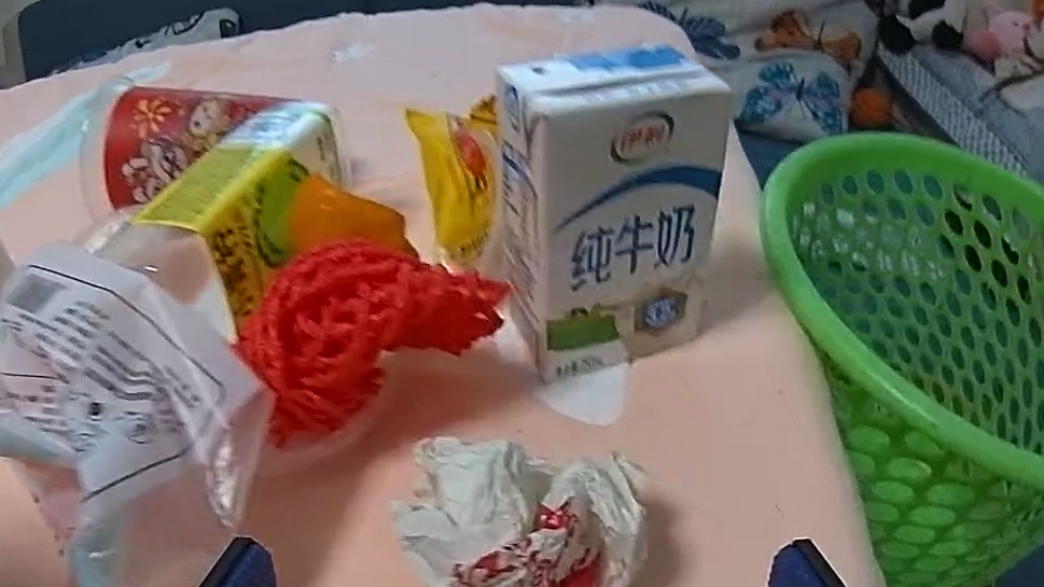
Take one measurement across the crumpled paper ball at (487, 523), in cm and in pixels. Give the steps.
True size ≈ 6.1 cm
Endpoints: (394, 512), (644, 543)
Apparent size = √((644 − 394)² + (543 − 512)²) = 252 px
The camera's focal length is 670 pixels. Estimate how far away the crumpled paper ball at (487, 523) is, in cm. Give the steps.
Depth = focal length × true size / apparent size = 670 × 6.1 / 252 = 16.2 cm
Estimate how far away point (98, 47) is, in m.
1.281
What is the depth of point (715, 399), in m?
0.232
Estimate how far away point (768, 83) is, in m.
1.036
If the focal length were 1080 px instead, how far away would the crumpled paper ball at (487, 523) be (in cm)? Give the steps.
Depth = focal length × true size / apparent size = 1080 × 6.1 / 252 = 26.1 cm
